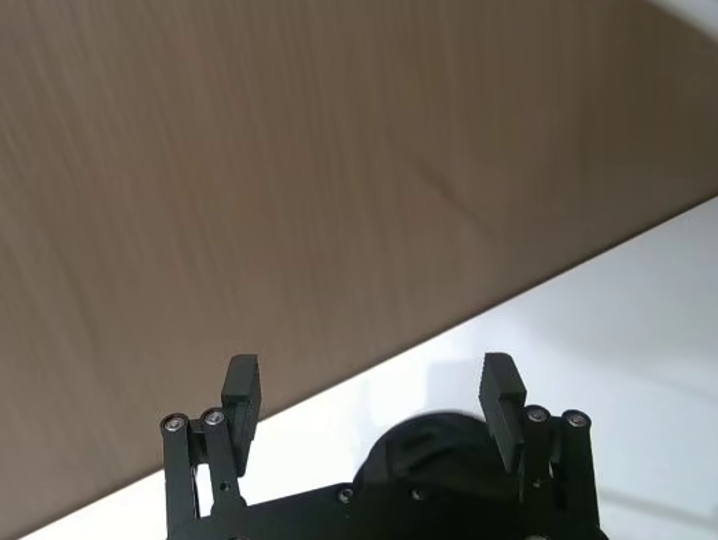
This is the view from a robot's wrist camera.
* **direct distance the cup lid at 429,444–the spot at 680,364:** 289 millimeters
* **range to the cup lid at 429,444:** 245 millimeters
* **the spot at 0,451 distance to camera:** 354 millimeters
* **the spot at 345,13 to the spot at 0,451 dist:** 382 millimeters
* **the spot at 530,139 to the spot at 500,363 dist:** 387 millimeters
